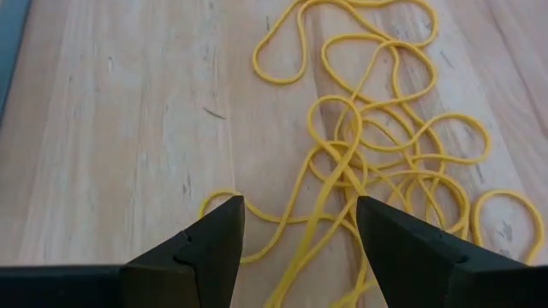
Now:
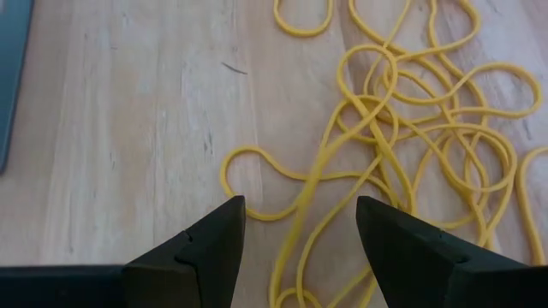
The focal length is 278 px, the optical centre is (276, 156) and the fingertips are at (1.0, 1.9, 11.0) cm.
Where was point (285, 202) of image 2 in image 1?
[262, 244]
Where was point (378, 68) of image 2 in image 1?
[347, 116]
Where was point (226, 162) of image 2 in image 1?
[204, 205]
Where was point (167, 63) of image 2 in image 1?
[150, 107]
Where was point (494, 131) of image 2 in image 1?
[451, 176]
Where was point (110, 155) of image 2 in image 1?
[89, 198]
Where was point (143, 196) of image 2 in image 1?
[120, 238]
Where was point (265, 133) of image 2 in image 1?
[242, 177]
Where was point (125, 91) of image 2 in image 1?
[107, 133]
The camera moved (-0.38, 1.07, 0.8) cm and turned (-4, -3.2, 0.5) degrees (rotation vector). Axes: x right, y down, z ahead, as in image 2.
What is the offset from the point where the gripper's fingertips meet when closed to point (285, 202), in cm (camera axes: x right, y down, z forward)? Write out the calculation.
In image 1: (262, 244)
Lens distortion: small
With the camera's turn undone = (262, 244) rotated by (4, 3.2, -0.5) degrees = (278, 223)
Disparity in y = 223 − 202 = 21 px
Pixels from centre = 223 − 156 = 67 px
Depth = (focal length × move down − pixels from centre × move ahead) / disparity = (278 × 1.07 − 67 × 0.8) / 21 = (297.46 − 53.6) / 21 = 243.86 / 21 = 11.6 cm
Right of the camera = (x − centre x) × depth / focal length = (285 − 276) × 11.6 / 278 = 0.4 cm
Down from the camera = (y − centre y) × depth / focal length = (202 − 156) × 11.6 / 278 = 1.9 cm
Offset = (right, down, depth) − fingertips = (0.4, 1.9, 11.6) − (1.0, 1.9, 11.0) = (-0.6, 0.0, 0.6) cm
Would closing now pinch that exact spot? maybe
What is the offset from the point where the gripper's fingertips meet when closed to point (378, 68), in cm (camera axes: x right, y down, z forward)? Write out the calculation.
In image 1: (347, 116)
Lens distortion: small
With the camera's turn undone = (347, 116) rotated by (4, 3.2, -0.5) degrees = (364, 94)
Disparity in y = 94 − 68 = 26 px
Pixels from centre = 94 − 156 = -62 px
Depth = (focal length × move down − pixels from centre × move ahead) / disparity = (278 × 1.07 − (-62) × 0.8) / 26 = (297.46 − (-49.6)) / 26 = 347.06 / 26 = 13.3 cm
Right of the camera = (x − centre x) × depth / focal length = (378 − 276) × 13.3 / 278 = 4.9 cm
Down from the camera = (y − centre y) × depth / focal length = (68 − 156) × 13.3 / 278 = -4.2 cm
Offset = (right, down, depth) − fingertips = (4.9, -4.2, 13.3) − (1.0, 1.9, 11.0) = (3.9, -6.1, 2.3) cm
Would closing now pinch that exact spot? no
